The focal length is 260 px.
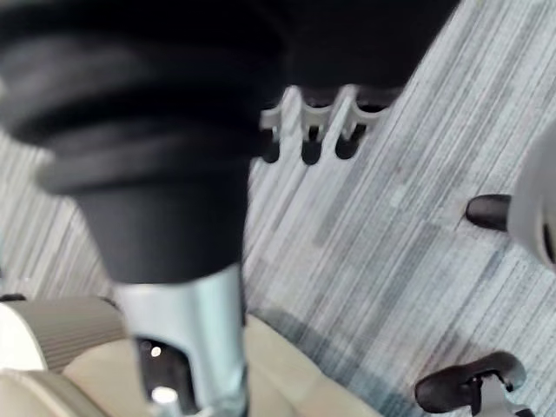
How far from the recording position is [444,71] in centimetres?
60.1

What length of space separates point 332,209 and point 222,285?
625 millimetres

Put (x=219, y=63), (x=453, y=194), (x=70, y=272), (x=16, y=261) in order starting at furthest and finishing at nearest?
(x=16, y=261) → (x=70, y=272) → (x=453, y=194) → (x=219, y=63)

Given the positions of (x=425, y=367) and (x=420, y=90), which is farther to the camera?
(x=420, y=90)

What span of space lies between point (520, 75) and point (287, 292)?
70.8cm

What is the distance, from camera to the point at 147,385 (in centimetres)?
6.2

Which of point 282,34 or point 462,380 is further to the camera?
point 462,380

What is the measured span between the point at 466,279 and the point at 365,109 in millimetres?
549

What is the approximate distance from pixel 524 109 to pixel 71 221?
147.5cm

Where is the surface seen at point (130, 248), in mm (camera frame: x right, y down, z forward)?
(-28, 6, 52)

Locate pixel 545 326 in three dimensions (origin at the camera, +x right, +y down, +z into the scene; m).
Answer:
(0.495, 0.195, 0.459)

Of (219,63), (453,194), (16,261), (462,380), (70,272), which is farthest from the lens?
(16,261)

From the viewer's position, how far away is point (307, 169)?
70.8 centimetres

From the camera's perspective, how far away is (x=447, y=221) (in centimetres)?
55.2

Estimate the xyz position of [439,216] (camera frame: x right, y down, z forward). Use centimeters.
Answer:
(35.9, -0.4, 56.0)

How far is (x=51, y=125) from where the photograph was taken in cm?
4.3

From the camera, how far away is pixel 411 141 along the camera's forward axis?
1.992 feet

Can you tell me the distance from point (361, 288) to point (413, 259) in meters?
0.13

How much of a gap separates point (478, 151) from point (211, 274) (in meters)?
0.69

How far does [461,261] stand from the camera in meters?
0.53

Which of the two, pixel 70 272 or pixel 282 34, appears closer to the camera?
pixel 282 34

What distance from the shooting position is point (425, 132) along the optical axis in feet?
1.96

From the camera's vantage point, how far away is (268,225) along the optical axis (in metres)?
0.73
